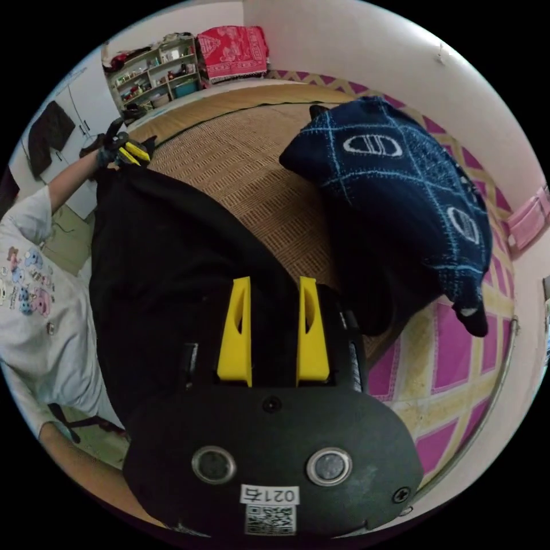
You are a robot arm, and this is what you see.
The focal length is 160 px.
**Estimate the camera's range to the surface at 368,208.**
14.9 centimetres.

**From this vantage point, how far off is the surface at 326,172?**
16.8 centimetres.

**Camera-to-surface at 250,136 range?**
36.5 centimetres.

**The surface at 276,224: how much farther than the surface at 364,160?**
10.2 centimetres.

**camera to the surface at 413,250 distance pls**
12.7 centimetres.

**What distance is the surface at 239,177 from the camera at?**
29.3 centimetres.

